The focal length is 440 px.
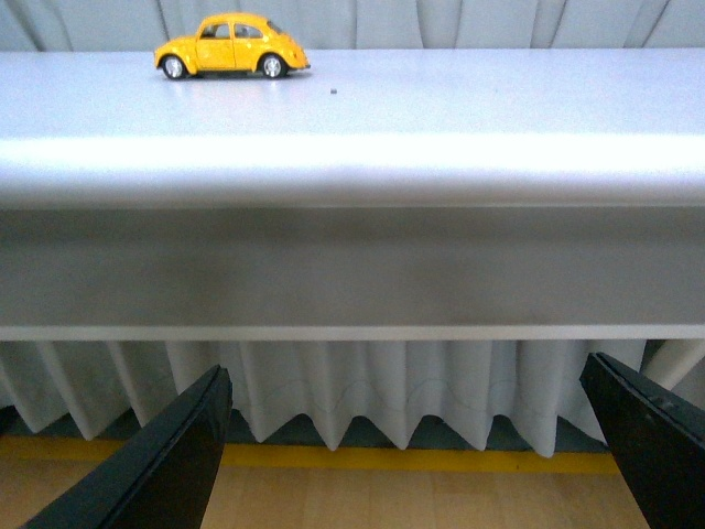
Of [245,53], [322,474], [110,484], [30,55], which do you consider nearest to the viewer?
[110,484]

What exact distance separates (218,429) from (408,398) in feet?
2.620

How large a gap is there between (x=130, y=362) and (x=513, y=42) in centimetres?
81.0

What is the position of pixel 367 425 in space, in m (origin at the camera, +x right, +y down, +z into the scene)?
(0.029, 0.316, 0.886)

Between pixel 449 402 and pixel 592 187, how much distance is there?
0.730 metres

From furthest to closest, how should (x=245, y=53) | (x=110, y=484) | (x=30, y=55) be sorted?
(x=30, y=55), (x=245, y=53), (x=110, y=484)

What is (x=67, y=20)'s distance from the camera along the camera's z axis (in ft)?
1.700

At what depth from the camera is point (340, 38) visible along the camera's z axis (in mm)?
539

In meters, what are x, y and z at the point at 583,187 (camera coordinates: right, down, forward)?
(0.104, -0.037, 0.198)

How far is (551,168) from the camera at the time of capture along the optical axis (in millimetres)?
195

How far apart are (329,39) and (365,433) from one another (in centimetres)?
70.3

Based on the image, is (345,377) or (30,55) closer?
(30,55)

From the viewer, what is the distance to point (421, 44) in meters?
0.526

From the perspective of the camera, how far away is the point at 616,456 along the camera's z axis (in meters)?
0.089

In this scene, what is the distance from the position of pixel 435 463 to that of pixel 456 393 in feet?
0.461

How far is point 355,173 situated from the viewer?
19.7cm

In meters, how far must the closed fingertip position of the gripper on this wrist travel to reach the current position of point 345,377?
0.756

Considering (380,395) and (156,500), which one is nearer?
(156,500)

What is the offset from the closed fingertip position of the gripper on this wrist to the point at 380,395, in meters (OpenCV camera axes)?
(0.045, 0.218, 0.740)

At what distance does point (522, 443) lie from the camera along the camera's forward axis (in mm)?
860

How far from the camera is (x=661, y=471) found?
3.07 inches

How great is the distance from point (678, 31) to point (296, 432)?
0.866 metres

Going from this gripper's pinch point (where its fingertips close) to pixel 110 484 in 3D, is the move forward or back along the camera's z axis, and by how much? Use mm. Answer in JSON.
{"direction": "back", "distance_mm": 35}

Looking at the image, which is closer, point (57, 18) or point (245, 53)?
point (245, 53)

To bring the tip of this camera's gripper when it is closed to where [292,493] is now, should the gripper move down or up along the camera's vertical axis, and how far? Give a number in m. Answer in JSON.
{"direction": "down", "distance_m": 0.394}

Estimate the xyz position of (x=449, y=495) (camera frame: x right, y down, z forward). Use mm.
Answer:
(181, 420, 811)

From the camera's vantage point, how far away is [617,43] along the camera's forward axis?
53.4 centimetres
